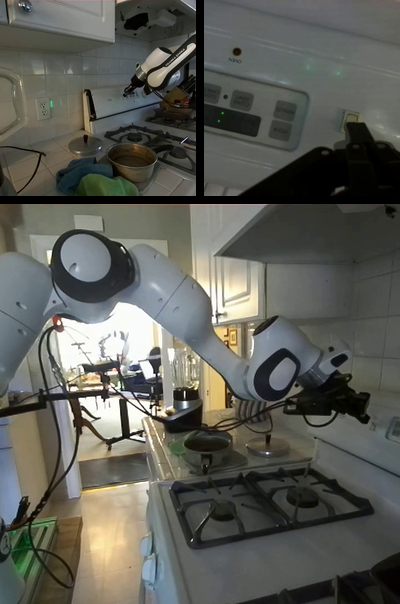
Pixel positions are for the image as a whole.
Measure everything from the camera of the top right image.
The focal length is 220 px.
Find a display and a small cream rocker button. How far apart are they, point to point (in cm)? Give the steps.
Display: at (219, 117), depth ~ 19.6 cm
Small cream rocker button: at (351, 117), depth ~ 19.8 cm
Offset in the image plane ~ 11.8 cm
Depth offset = 19.8 - 19.6 = 0.2 cm
Straight-line distance = sqrt(offset in the image plane**2 + depth offset**2) = sqrt(11.8**2 + 0.2**2) = 11.8 cm
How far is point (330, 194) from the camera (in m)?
0.122
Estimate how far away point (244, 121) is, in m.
0.196
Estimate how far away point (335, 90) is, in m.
0.199
